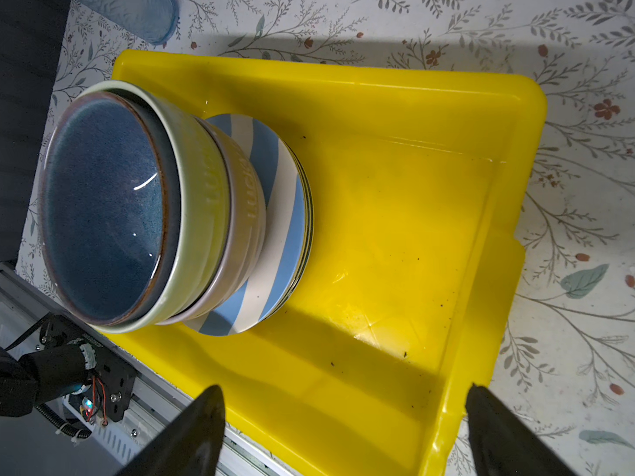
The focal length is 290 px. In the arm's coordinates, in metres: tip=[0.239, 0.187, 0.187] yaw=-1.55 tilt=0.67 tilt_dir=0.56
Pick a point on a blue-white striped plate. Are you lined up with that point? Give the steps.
Blue-white striped plate: at (254, 302)
Where the gripper would land, going straight down: (419, 317)
Gap right in the image ≈ -0.141 m
Gap up in the image ≈ 0.012 m
Image right, in the arm's axes = (cos(yaw), sin(yaw)) = (cos(-1.55), sin(-1.55)) = (0.021, -1.000)
Image up, in the arm's axes = (-sin(yaw), cos(yaw)) = (1.000, 0.021)
Move = gap right × image right + gap up × image up = -0.141 × (0.021, -1.000) + 0.012 × (1.000, 0.021) = (0.009, 0.141) m
Goal = tip + move = (0.239, 0.187) + (0.009, 0.141) = (0.248, 0.328) m
Distance to move = √(0.009² + 0.141²) = 0.141 m
Lined up (within 0.02 m)? 0.141 ≥ 0.02, so no
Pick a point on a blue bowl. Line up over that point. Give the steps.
Blue bowl: at (108, 177)
Where the gripper would land, going straight down: (419, 317)
Gap right in the image ≈ -0.226 m
Gap up in the image ≈ 0.109 m
Image right, in the arm's axes = (cos(yaw), sin(yaw)) = (cos(-1.55), sin(-1.55)) = (0.021, -1.000)
Image up, in the arm's axes = (-sin(yaw), cos(yaw)) = (1.000, 0.021)
Move = gap right × image right + gap up × image up = -0.226 × (0.021, -1.000) + 0.109 × (1.000, 0.021) = (0.104, 0.228) m
Goal = tip + move = (0.239, 0.187) + (0.104, 0.228) = (0.343, 0.415) m
Distance to move = √(0.104² + 0.228²) = 0.251 m
Lined up before moving (within 0.02 m)? 0.251 ≥ 0.02, so no
